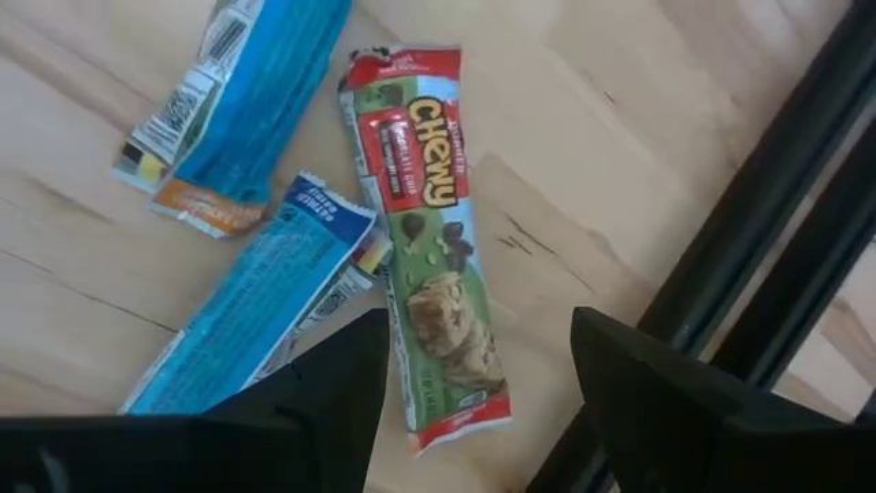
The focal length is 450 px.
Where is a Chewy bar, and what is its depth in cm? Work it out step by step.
Pixel: (437, 234)
Edge pixels: (396, 47), (451, 439)
Apparent span = √((451 − 396)² + (439 − 47)²) = 396 px
True span ≈ 13.7 cm
Distance from the camera = focal length × true span ÷ apparent span = 450 × 13.7 ÷ 396 = 15.6 cm
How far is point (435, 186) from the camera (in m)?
0.144
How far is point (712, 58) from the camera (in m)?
0.189
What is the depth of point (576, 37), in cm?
16.6
